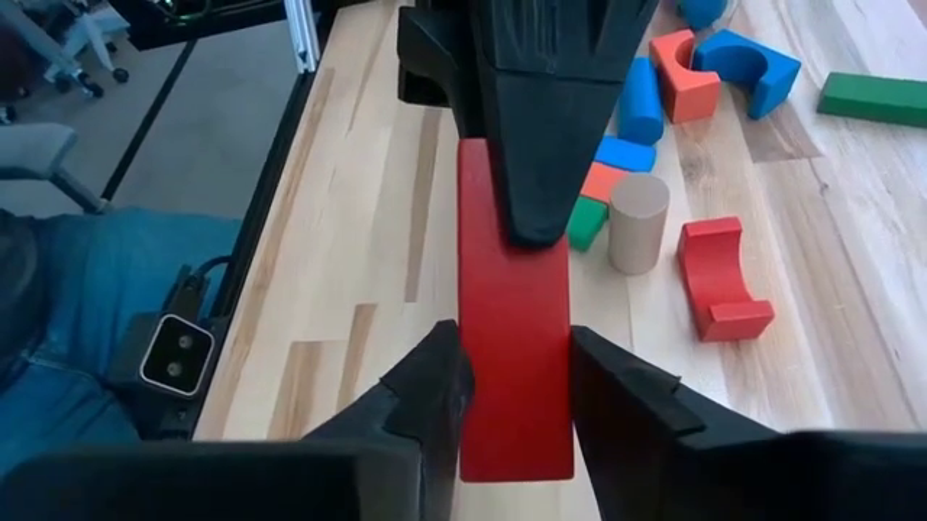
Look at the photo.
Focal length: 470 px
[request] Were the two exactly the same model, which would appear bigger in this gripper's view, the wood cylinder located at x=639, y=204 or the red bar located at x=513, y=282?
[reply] The red bar
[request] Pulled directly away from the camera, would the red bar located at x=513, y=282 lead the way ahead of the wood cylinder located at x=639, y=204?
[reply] No
